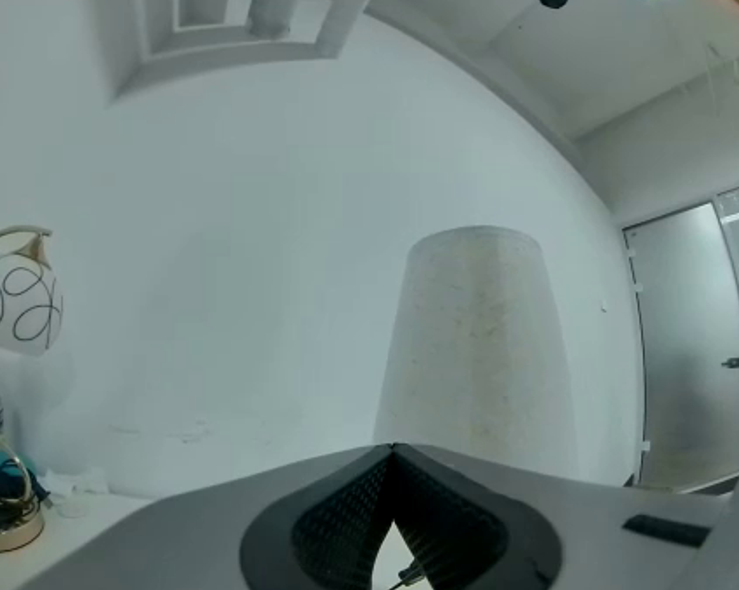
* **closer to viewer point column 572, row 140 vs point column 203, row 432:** point column 203, row 432
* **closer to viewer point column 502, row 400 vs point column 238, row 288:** point column 502, row 400
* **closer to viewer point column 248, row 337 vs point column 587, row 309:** point column 248, row 337
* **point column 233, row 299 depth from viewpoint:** 0.483 m
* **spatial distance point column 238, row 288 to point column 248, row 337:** 0.096 m
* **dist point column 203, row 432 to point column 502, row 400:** 0.510 m
